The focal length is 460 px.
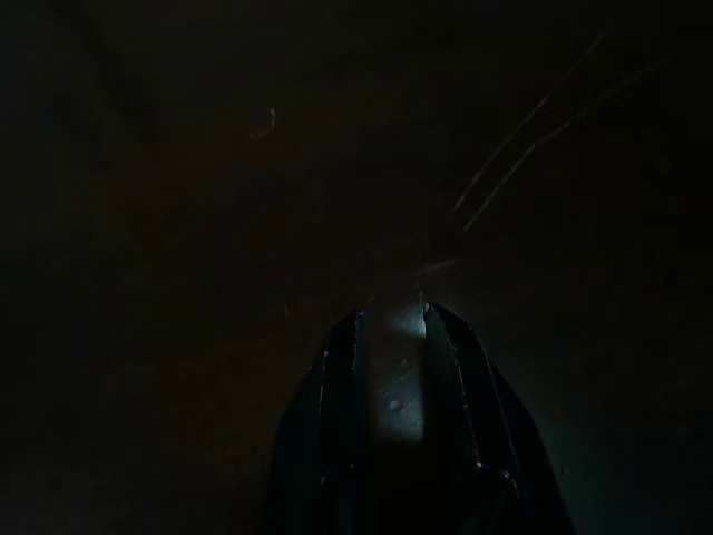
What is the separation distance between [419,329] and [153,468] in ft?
0.26

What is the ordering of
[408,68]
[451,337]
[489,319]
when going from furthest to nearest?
[408,68], [489,319], [451,337]

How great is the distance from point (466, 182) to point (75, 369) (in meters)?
0.13

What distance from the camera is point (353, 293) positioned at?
13.1 cm

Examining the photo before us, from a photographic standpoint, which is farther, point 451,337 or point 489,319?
point 489,319

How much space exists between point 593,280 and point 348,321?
67 mm

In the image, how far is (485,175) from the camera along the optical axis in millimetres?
138

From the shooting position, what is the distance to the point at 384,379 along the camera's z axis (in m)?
0.12

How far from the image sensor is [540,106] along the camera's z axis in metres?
0.14

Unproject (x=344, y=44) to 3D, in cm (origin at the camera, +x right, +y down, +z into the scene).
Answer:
(-0.5, -8.2, 16.7)

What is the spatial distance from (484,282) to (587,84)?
0.08m

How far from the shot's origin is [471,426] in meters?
0.07

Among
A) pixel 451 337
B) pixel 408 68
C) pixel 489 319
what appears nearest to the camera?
pixel 451 337

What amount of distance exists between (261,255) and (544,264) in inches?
3.24

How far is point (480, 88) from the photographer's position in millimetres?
151

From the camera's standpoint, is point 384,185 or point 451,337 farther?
point 384,185

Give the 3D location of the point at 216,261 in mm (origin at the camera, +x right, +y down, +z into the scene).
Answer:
(-44, -1, 141)

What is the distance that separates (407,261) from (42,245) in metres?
0.12

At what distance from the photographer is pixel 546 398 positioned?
0.11 metres

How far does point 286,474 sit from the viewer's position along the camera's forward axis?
69 mm

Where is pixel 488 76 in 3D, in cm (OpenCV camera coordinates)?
(4.4, -6.4, 15.2)

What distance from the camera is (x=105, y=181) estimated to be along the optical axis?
162 mm
